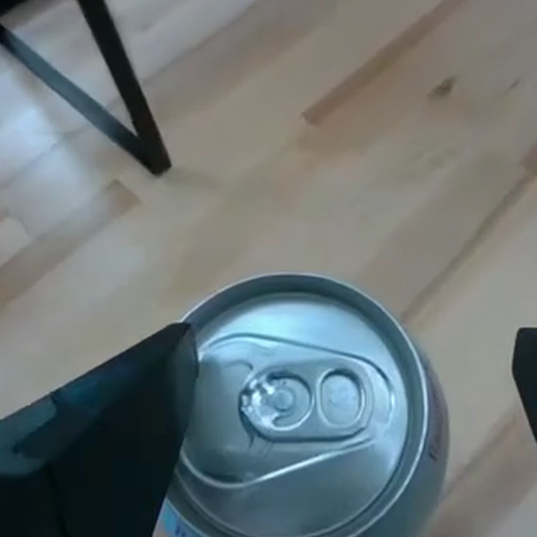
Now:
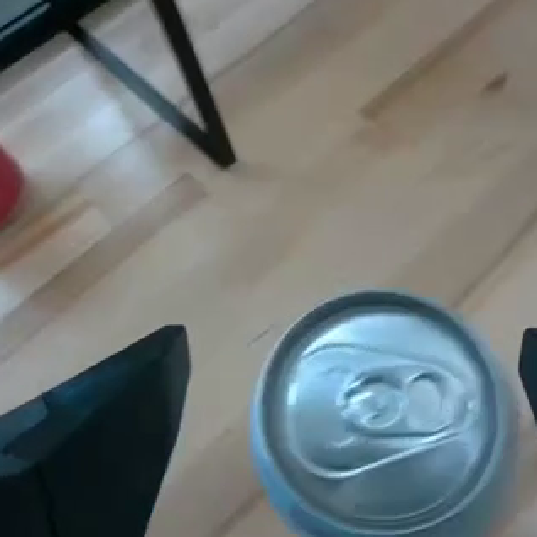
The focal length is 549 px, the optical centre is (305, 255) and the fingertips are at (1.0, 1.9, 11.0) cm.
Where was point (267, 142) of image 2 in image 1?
[206, 148]
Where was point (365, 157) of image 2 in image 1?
[309, 163]
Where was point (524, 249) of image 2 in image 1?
[478, 254]
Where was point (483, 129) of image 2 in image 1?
[431, 134]
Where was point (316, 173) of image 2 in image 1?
[258, 179]
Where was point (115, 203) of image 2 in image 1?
[35, 213]
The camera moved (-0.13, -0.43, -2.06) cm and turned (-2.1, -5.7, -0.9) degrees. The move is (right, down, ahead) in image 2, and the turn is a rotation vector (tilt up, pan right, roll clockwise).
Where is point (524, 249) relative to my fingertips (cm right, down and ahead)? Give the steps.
Same point in image 1: (478, 254)
Lens distortion: small
Corrected for the turn = (478, 254) rotated by (2.1, 5.7, 0.9) degrees = (540, 237)
Parallax in x = 540 - 524 = 16 px
Pixels from centre = 540 - 305 = 235 px
Depth = (focal length * move right - pixels from centre * move ahead) / parallax = (549 * (-0.13) - 235 * (-2.06)) / 16 = (-71.37 - (-484.1)) / 16 = 412.73 / 16 = 25.8 cm
Right of the camera = (x - centre x) * depth / focal length = (524 - 305) * 25.8 / 549 = 10.3 cm
Down from the camera = (y - centre y) * depth / focal length = (249 - 255) * 25.8 / 549 = -0.3 cm
From the fingertips = (right, down, depth) - fingertips = (10.3, -0.3, 25.8) - (1.0, 1.9, 11.0) = (9.3, -2.2, 14.8) cm
Between the fingers? no
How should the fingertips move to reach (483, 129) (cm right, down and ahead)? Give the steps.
Same point in image 1: (431, 134)
Lens distortion: small
Corrected for the turn = (431, 134) rotated by (2.1, 5.7, 0.9) degrees = (494, 111)
Parallax in y = 111 - 129 = -18 px
Pixels from centre = 111 - 255 = -144 px
Depth = (focal length * move down - pixels from centre * move ahead) / parallax = (549 * (-0.43) - (-144) * (-2.06)) / (-18) = (-236.07 - 296.64) / (-18) = -532.71 / (-18) = 29.6 cm
Right of the camera = (x - centre x) * depth / focal length = (483 - 305) * 29.6 / 549 = 9.6 cm
Down from the camera = (y - centre y) * depth / focal length = (129 - 255) * 29.6 / 549 = -6.8 cm
From the fingertips = (right, down, depth) - fingertips = (9.6, -6.8, 29.6) - (1.0, 1.9, 11.0) = (8.6, -8.7, 18.6) cm
Between the fingers? no
